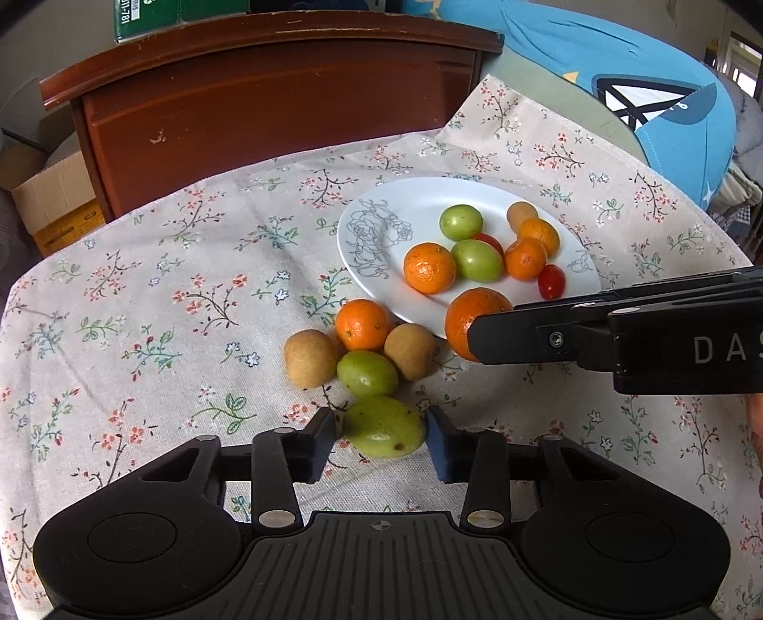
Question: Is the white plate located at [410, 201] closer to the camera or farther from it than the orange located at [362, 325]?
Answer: farther

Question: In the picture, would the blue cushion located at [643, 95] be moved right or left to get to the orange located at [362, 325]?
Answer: left

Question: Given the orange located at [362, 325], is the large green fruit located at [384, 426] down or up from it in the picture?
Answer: down

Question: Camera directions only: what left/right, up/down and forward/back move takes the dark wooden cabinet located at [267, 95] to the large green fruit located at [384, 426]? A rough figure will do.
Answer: 108 millimetres right, 260 millimetres down and 118 millimetres back

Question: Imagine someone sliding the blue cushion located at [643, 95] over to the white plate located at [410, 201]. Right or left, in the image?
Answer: left

